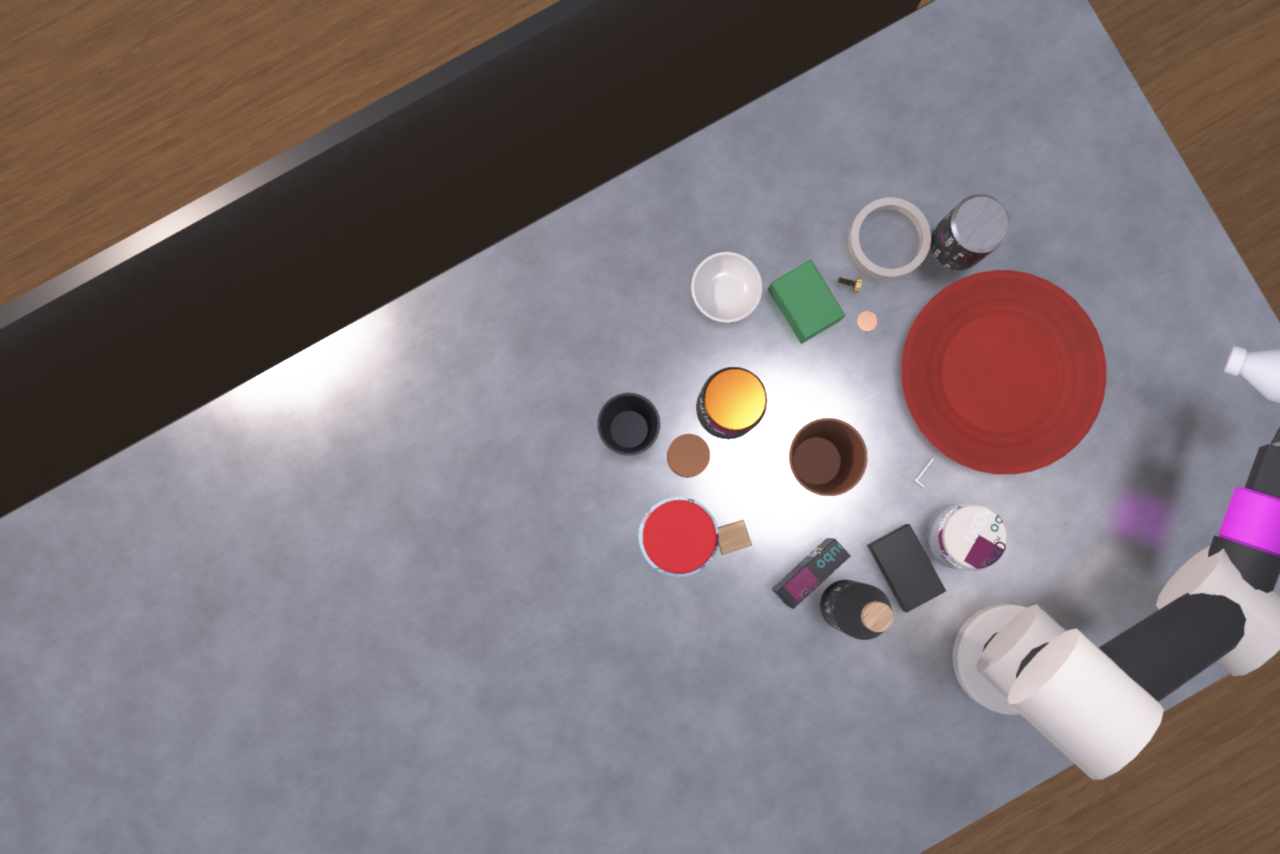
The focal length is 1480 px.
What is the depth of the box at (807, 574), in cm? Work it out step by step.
Actual span ~ 9.0 cm
Opposite edges: (781, 599), (840, 545)
Span in pixels = sqrt((840 - 781)**2 + (599 - 545)**2) = 80 px
Depth = focal length * actual span / span in pixels = 1480 * 9.0 / 80 = 166.5 cm
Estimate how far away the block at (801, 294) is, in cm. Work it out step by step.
Actual span ~ 7.8 cm
Opposite edges: (788, 272), (823, 330)
Span in pixels = sqrt((823 - 788)**2 + (330 - 272)**2) = 68 px
Depth = focal length * actual span / span in pixels = 1480 * 7.8 / 68 = 169.8 cm
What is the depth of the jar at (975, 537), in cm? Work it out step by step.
Actual span ~ 9.1 cm
Opposite edges: (926, 537), (1007, 537)
Span in pixels = 1007 - 926 = 81 px
Depth = focal length * actual span / span in pixels = 1480 * 9.1 / 81 = 166.3 cm
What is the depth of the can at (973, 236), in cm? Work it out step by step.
Actual span ~ 6.3 cm
Opposite edges: (950, 211), (988, 253)
Span in pixels = sqrt((988 - 950)**2 + (253 - 211)**2) = 57 px
Depth = focal length * actual span / span in pixels = 1480 * 6.3 / 57 = 163.6 cm
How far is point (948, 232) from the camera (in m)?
1.658
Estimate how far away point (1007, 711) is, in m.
1.688
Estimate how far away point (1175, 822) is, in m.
2.546
